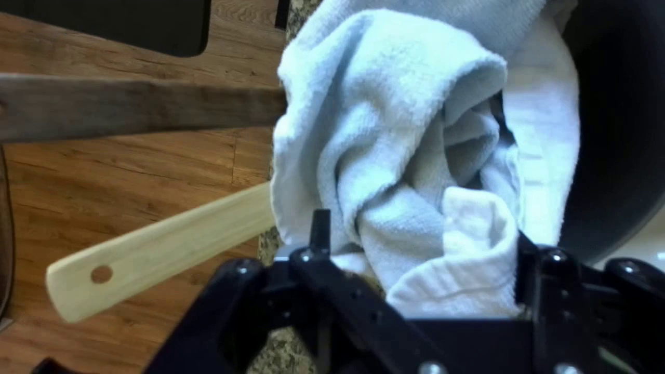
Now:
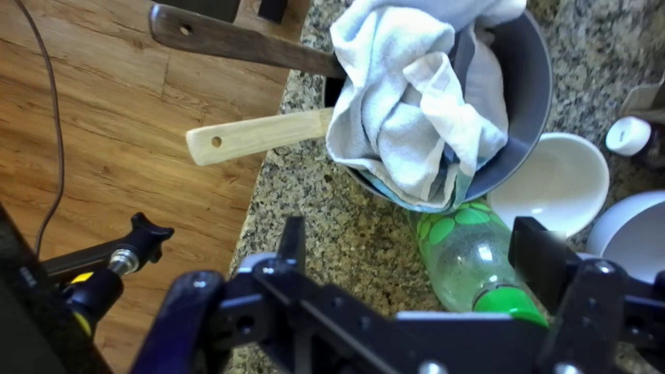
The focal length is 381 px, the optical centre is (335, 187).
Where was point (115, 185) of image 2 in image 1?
[160, 220]
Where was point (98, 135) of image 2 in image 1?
[138, 173]
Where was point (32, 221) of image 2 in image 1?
hidden
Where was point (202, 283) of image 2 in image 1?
on the gripper
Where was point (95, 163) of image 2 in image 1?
[139, 201]
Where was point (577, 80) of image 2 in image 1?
out of view
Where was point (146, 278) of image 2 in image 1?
hidden
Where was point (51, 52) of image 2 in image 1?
hidden
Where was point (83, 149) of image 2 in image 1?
[127, 188]
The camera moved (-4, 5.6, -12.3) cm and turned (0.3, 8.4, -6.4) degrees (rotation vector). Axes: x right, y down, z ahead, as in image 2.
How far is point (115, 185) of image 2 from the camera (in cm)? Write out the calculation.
Same point in image 1: (160, 220)
Lens distortion: small
Corrected for the turn = (160, 220) rotated by (-0.3, -8.4, 6.4) degrees = (84, 200)
Parallax in x = 84 - 115 = -31 px
Pixels from centre = 84 - 335 = -251 px
Depth = (focal length * move right - pixels from centre * move ahead) / parallax = (381 * (-4) - (-251) * (-12.3)) / (-31) = (-1524 - 3087.3) / (-31) = -4611.3 / (-31) = 148.8 cm
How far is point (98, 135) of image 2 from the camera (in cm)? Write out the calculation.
Same point in image 1: (138, 173)
Lens distortion: small
Corrected for the turn = (138, 173) rotated by (-0.3, -8.4, 6.4) degrees = (64, 147)
Parallax in x = 64 - 98 = -34 px
Pixels from centre = 64 - 335 = -271 px
Depth = (focal length * move right - pixels from centre * move ahead) / parallax = (381 * (-4) - (-271) * (-12.3)) / (-34) = (-1524 - 3333.3) / (-34) = -4857.3 / (-34) = 142.9 cm
